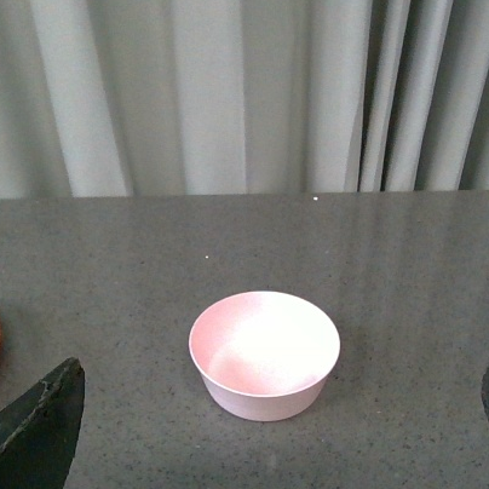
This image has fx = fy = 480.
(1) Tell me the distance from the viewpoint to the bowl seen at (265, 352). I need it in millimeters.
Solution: 431 mm.
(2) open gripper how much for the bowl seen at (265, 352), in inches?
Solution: 4.6 in.
